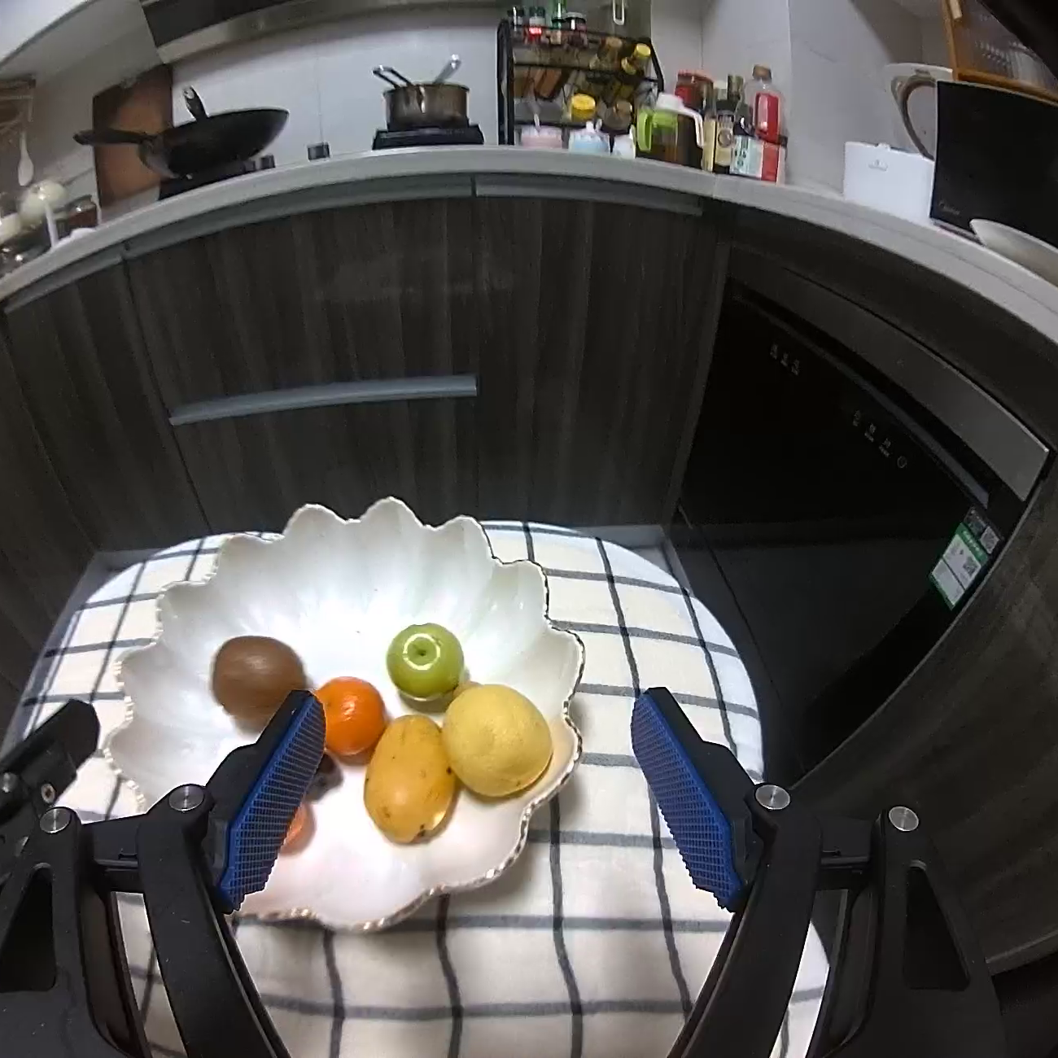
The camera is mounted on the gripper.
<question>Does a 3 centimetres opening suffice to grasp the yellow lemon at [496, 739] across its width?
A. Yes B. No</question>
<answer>B</answer>
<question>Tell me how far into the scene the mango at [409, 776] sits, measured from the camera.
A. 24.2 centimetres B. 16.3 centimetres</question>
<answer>A</answer>
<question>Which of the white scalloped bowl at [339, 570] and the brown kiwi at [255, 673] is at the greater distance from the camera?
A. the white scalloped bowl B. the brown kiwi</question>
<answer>A</answer>
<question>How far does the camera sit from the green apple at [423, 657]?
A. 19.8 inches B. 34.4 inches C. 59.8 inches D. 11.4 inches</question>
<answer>D</answer>
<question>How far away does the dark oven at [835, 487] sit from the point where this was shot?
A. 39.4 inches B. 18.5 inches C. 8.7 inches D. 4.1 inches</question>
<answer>B</answer>
